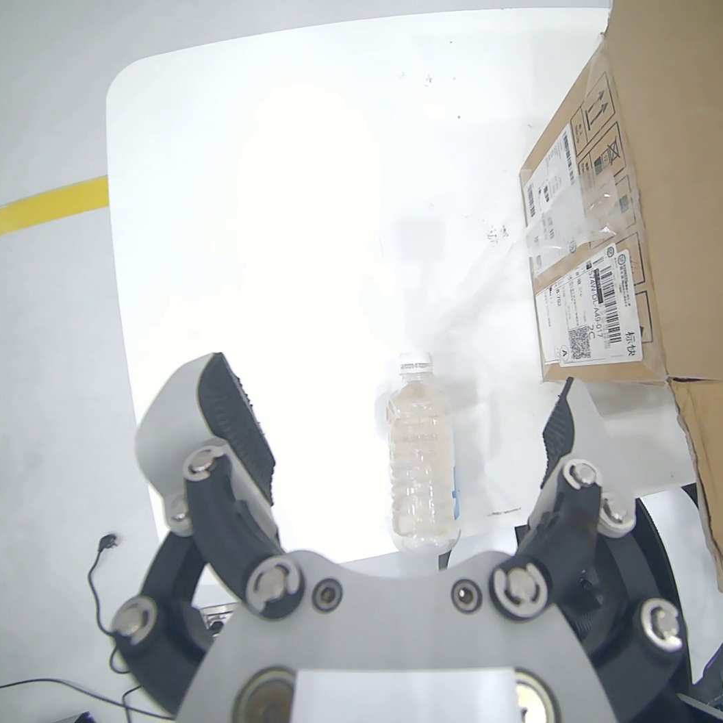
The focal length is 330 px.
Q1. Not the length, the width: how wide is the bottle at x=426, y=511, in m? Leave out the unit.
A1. 0.056

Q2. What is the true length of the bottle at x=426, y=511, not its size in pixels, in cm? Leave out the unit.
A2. 17.2

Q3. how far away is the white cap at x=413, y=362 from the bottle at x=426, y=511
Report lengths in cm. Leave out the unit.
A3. 12.8

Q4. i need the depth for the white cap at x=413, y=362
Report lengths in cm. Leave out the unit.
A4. 28.4

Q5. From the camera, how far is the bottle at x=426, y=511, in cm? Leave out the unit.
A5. 28.0

